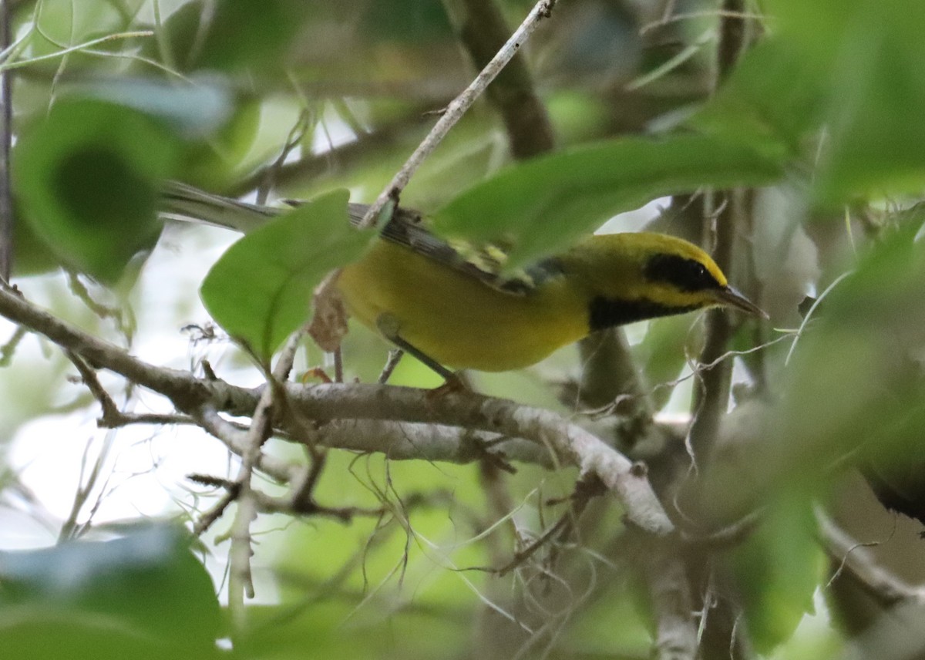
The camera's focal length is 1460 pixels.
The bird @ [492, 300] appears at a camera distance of 28.4 centimeters.
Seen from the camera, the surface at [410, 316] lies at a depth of 28.2 centimeters.
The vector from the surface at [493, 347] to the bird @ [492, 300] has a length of 1.0 centimeters.
